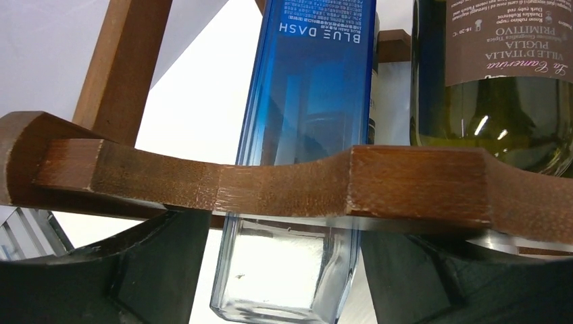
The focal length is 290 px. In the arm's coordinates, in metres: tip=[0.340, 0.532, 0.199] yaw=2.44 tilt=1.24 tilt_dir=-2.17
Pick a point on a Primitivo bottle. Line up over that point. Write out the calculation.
Primitivo bottle: pixel (499, 81)
Spot straight below the gripper: (281, 195)
Gap right in the image ≈ 0.103 m
Gap up in the image ≈ 0.042 m
Image right, in the arm's axes = (cos(yaw), sin(yaw)) = (cos(2.44), sin(2.44)) = (-0.764, 0.645)
Image up, in the arm's axes = (-sin(yaw), cos(yaw)) = (-0.645, -0.764)
Move = gap right × image right + gap up × image up = 0.103 × (-0.764, 0.645) + 0.042 × (-0.645, -0.764) = (-0.106, 0.034) m
Target = tip + move = (0.340, 0.532) + (-0.106, 0.034) = (0.234, 0.566) m
Distance to move = √((-0.106)² + 0.034²) = 0.111 m
Lined up before the move (within 0.02 m)? 0.111 ≥ 0.02, so no
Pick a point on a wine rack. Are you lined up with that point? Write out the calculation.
Wine rack: pixel (405, 179)
Spot straight below the gripper: (281, 195)
Gap right in the image ≈ 0.049 m
Gap up in the image ≈ -0.018 m, ignoring height (the point only appears above the landing spot because of the viewpoint)
Image right, in the arm's axes = (cos(yaw), sin(yaw)) = (cos(2.44), sin(2.44)) = (-0.764, 0.645)
Image up, in the arm's axes = (-sin(yaw), cos(yaw)) = (-0.645, -0.764)
Move = gap right × image right + gap up × image up = 0.049 × (-0.764, 0.645) + (-0.018) × (-0.645, -0.764) = (-0.026, 0.045) m
Target = tip + move = (0.340, 0.532) + (-0.026, 0.045) = (0.314, 0.577) m
Distance to move = √((-0.026)² + 0.045²) = 0.052 m
Lined up (within 0.02 m)? 0.052 ≥ 0.02, so no
